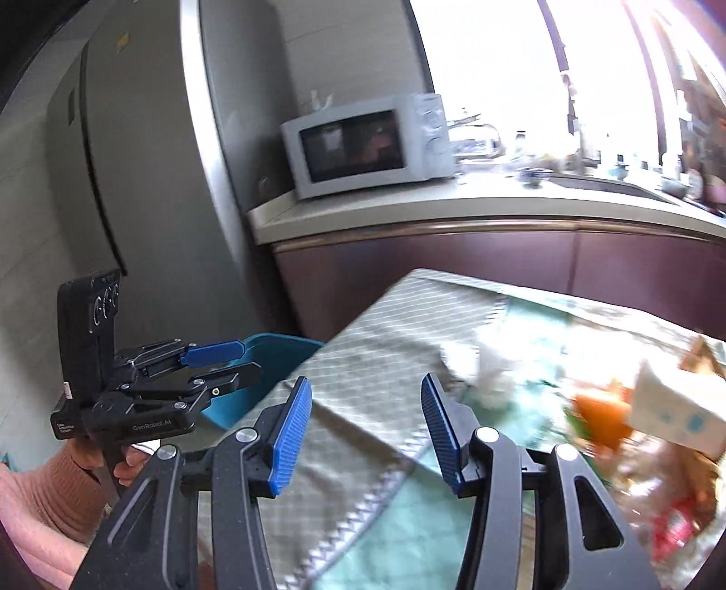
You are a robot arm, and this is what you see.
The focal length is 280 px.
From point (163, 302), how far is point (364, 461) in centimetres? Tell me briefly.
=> 78.3 cm or so.
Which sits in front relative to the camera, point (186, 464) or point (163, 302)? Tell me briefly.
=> Point (186, 464), it seems.
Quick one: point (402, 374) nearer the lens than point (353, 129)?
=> yep
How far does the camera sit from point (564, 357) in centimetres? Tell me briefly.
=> About 23.0 cm.
